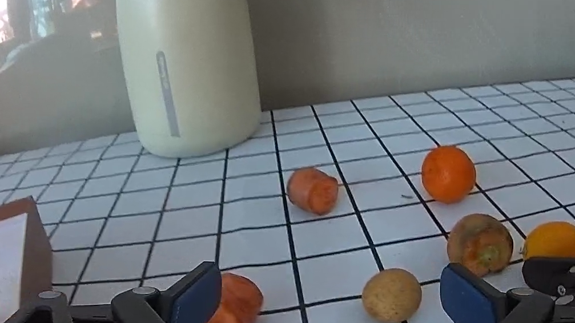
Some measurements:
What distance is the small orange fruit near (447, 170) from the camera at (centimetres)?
About 28.0cm
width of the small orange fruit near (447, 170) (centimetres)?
About 3.7cm
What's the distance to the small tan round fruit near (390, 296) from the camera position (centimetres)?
About 19.2cm
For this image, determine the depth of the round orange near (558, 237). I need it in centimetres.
About 20.1cm
